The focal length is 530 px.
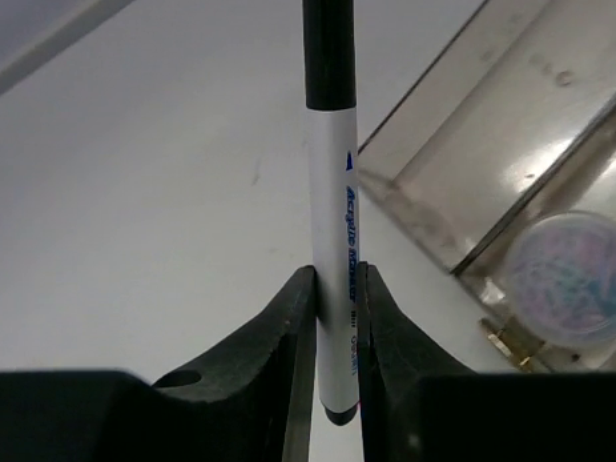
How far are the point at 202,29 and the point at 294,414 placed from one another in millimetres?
366

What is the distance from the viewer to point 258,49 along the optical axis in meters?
0.37

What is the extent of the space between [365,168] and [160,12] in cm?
22.4

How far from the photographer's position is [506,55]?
0.944 ft

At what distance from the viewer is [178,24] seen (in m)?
0.41

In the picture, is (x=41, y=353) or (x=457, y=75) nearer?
(x=457, y=75)

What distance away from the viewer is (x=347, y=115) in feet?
0.41

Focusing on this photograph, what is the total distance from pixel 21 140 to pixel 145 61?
0.497ft

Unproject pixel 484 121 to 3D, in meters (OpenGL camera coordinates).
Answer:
(0.102, 0.063, -0.293)

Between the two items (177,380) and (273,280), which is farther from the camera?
(273,280)

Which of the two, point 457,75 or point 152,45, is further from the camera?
point 152,45

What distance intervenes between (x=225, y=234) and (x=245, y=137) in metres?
0.07

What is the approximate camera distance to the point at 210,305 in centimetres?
37.5

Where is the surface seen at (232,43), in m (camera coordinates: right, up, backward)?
(-0.055, 0.137, -0.384)

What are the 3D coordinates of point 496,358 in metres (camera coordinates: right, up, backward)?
(0.103, -0.070, -0.281)

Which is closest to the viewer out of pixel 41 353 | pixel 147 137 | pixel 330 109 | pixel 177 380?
pixel 177 380

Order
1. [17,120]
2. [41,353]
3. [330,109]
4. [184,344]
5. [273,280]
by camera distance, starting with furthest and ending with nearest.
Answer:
[17,120], [41,353], [184,344], [273,280], [330,109]

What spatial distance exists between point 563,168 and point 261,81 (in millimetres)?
209

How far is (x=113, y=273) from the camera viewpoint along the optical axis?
1.382 feet

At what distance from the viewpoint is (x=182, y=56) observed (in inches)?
15.97

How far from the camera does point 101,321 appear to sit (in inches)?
16.67

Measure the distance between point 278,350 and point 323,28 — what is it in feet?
0.24

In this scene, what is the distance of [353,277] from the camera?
0.14 metres
